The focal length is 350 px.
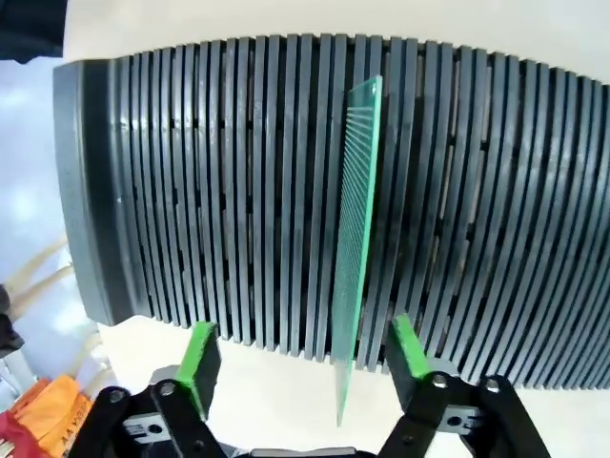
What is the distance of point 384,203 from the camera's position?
0.159 meters

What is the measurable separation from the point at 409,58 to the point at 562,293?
0.475 ft

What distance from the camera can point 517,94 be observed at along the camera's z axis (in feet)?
0.411

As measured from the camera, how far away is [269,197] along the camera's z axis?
173 millimetres

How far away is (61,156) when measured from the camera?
0.573 feet

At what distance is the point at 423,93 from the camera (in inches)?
5.50

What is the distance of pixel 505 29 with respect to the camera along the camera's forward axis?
13.2 cm

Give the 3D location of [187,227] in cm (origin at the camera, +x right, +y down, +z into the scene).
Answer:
(-6.8, -0.4, 19.4)

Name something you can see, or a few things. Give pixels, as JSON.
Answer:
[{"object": "PCB", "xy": [357, 248]}]

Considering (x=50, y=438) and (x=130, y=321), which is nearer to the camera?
(x=130, y=321)

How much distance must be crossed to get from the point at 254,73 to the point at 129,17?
119 millimetres

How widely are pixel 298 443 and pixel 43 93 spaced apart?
1963 mm

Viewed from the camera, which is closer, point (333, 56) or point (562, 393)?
point (333, 56)

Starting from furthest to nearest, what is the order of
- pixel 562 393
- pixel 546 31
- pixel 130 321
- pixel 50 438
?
pixel 50 438 → pixel 130 321 → pixel 562 393 → pixel 546 31

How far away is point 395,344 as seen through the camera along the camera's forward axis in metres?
0.129

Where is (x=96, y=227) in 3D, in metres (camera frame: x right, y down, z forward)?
(-0.132, -0.004, 0.192)

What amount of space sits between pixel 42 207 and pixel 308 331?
2.079 metres

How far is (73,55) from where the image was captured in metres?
0.199
